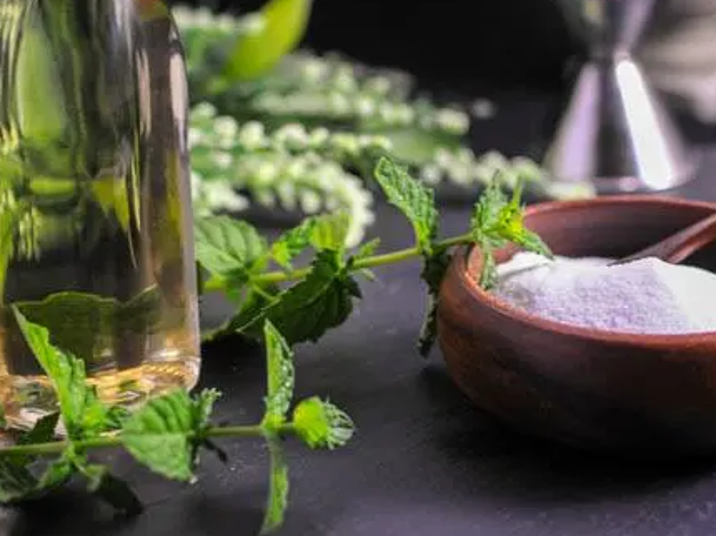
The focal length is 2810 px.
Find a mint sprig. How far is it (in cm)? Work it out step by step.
Position in the image: (333, 273)
Endpoints: (203, 290), (523, 223)
Size in pixels = √((523 − 203)² + (290 − 223)²) = 327 px
Actual size ≈ 8.7 cm
Depth = focal length × actual size / size in pixels = 2810 × 8.7 / 327 = 74.8 cm
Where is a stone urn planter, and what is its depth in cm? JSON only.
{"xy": [700, 12], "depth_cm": 114.8}
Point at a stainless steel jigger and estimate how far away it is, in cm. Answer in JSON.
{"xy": [611, 79], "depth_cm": 98.0}
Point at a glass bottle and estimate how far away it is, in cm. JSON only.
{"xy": [67, 75], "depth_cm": 71.7}
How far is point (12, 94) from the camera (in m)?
0.717
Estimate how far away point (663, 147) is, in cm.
96.4
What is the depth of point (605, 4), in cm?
97.2
